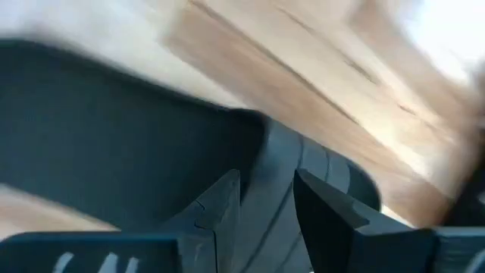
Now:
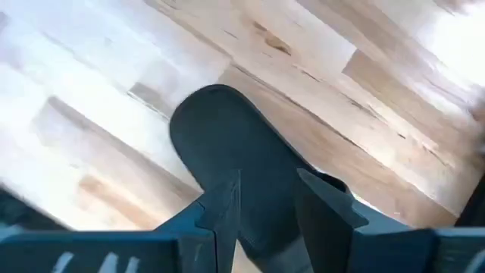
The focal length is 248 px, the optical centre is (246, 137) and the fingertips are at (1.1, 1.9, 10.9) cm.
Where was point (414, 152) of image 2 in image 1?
[412, 126]
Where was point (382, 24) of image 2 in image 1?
out of view
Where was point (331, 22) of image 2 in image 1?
out of view
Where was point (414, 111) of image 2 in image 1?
[418, 77]
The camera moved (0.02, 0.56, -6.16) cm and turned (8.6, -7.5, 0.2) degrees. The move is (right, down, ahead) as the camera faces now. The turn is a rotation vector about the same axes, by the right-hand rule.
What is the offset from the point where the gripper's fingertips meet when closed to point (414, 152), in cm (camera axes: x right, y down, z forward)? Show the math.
In image 1: (412, 126)
Lens distortion: small
Without the rotation = (412, 126) rotated by (-8.6, 7.5, -0.2) degrees = (465, 163)
Disparity in x = 465 - 414 = 51 px
Pixels from centre = 465 - 246 = 219 px
Depth = (focal length · move right - pixels from centre · move ahead) / disparity = (248 · 0.02 - 219 · (-6.16)) / 51 = (4.96 - (-1349.04)) / 51 = 1354 / 51 = 26.5 cm
Right of the camera ≈ 18.2 cm
Down from the camera ≈ 1.6 cm
Offset = (right, down, depth) - fingertips = (18.2, 1.6, 26.5) - (1.1, 1.9, 10.9) = (17.1, -0.3, 15.6) cm
Between the fingers? no
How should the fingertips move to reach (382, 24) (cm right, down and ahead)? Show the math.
In image 1: out of view, so can't triangulate
Depth by eye ≈ 26.3 cm
Right of the camera ≈ 14.6 cm
Down from the camera ≈ -12.2 cm
Offset = (right, down, depth) - fingertips = (14.6, -12.2, 26.3) - (1.1, 1.9, 10.9) = (13.5, -14.1, 15.4) cm
Between the fingers? no
